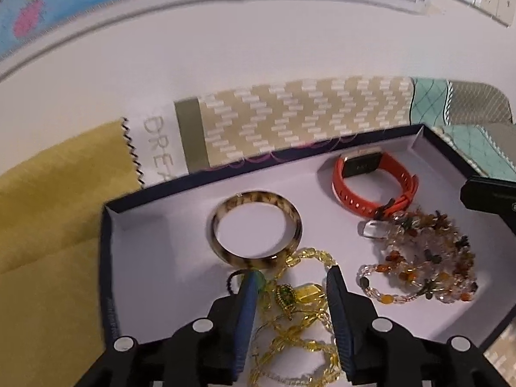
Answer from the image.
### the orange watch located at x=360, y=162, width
I'd put it at 6.4 cm.

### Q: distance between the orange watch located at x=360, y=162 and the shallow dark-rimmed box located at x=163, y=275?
Around 17.0 cm.

